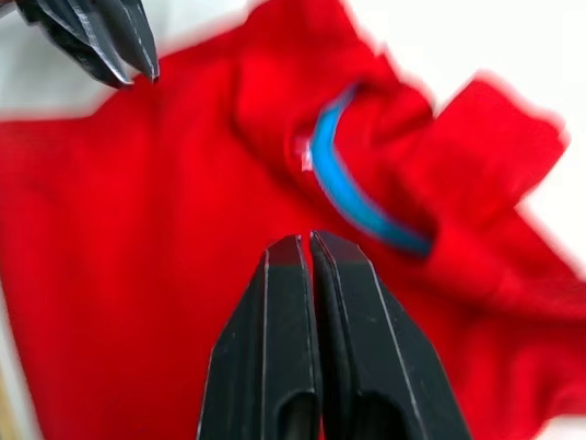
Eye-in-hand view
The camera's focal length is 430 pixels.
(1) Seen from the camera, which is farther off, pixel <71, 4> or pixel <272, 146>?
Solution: pixel <272, 146>
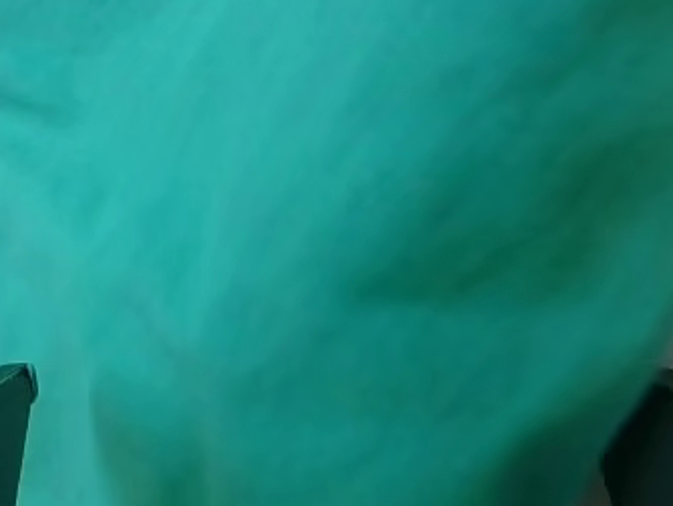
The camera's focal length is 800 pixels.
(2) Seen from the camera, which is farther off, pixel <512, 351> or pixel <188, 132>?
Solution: pixel <188, 132>
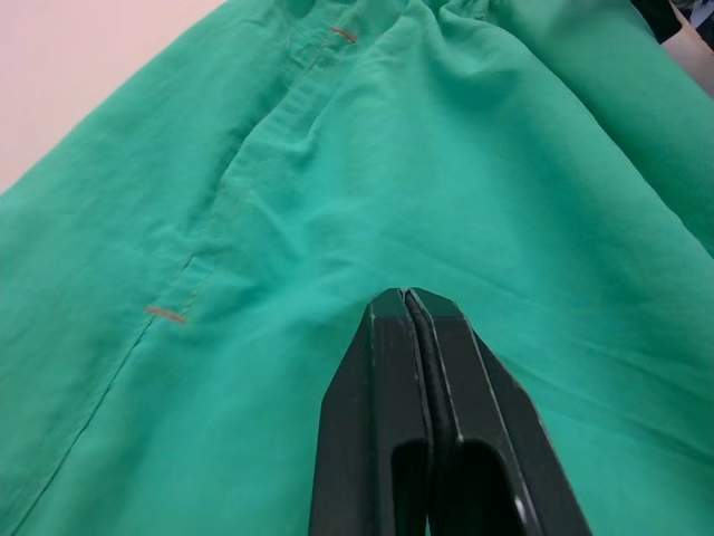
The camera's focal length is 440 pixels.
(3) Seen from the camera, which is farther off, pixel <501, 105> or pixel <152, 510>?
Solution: pixel <501, 105>
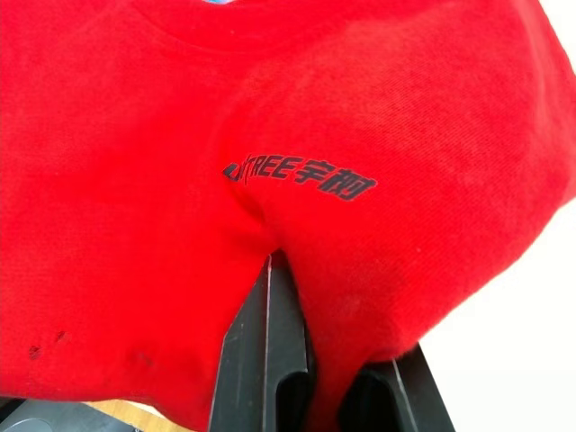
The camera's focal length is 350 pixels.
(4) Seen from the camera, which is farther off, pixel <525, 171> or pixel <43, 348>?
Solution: pixel <43, 348>
